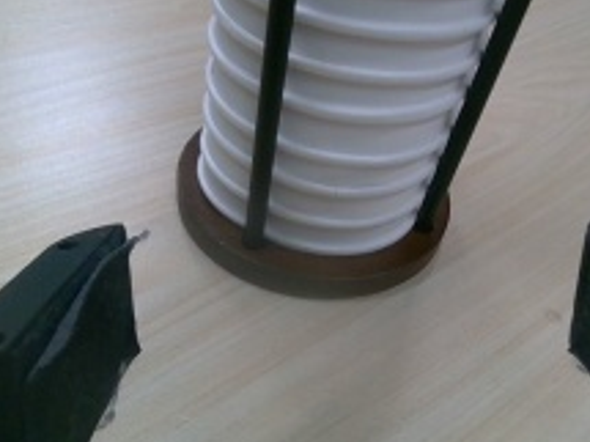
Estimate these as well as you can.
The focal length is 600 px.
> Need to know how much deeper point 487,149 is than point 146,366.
11.7cm
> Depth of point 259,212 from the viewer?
19.0cm
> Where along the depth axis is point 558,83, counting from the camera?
36.2cm
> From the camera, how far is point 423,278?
22.4cm
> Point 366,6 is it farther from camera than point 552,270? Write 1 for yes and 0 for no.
0
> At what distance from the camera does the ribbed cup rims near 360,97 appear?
16.4cm
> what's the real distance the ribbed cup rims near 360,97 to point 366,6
2.6cm
